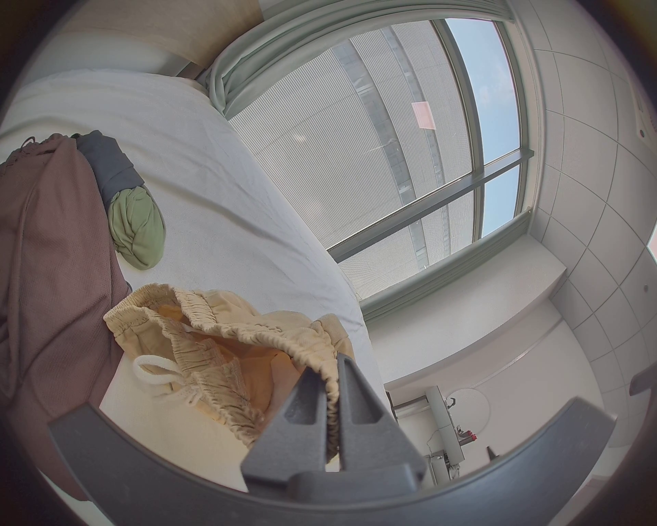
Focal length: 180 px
Roughly how much farther back than the point at x=372, y=182 is the point at x=434, y=270?
0.46 m

Which one is closer up, the point at x=324, y=210 or the point at x=361, y=147?
the point at x=361, y=147

Calculate the distance from the point at x=434, y=270 to the point at x=435, y=286.
0.29 m

Work out how far the point at x=265, y=160 is from the camera's viewpoint.
1.05 m

Give an estimate of the distance between the point at x=372, y=182 and the point at x=265, y=160.
0.81 m

Depth estimate for the point at x=403, y=367, please.
1.73 m

Are the camera and the point at x=435, y=286 separated by more than 3 m?
no

